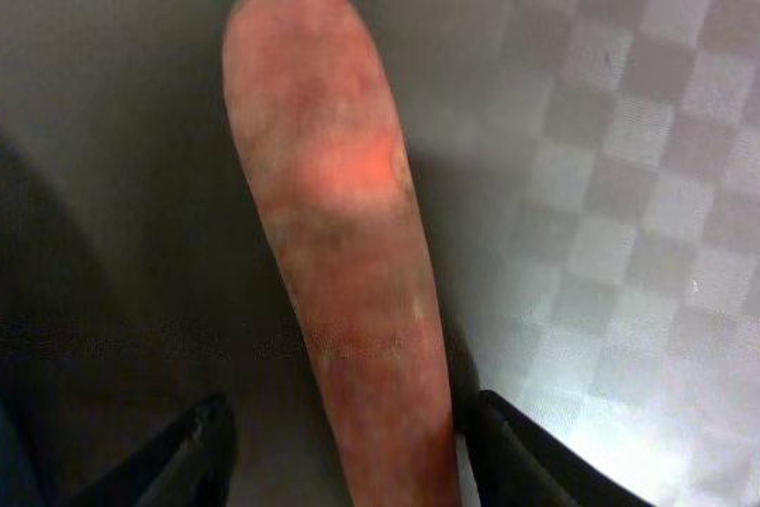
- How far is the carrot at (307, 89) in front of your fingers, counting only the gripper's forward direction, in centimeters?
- approximately 0.8cm
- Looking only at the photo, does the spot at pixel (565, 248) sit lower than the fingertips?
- no
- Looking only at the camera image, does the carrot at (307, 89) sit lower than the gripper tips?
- no
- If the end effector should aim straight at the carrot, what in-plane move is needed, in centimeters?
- left by 0.6cm, then up by 6.4cm
